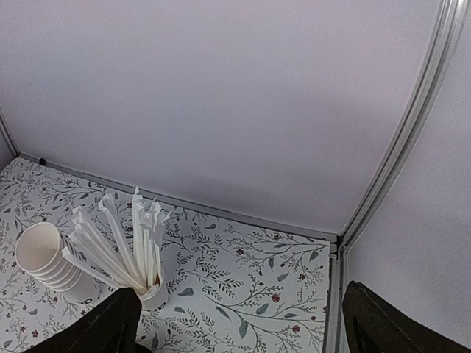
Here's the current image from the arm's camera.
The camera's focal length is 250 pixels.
Is the tool tip left of the top cup at (40, 245)? Return a boolean. Answer: False
Along the tool's pointing axis, how far past the tip is the top cup at (40, 245)? Answer: 0.18 m.
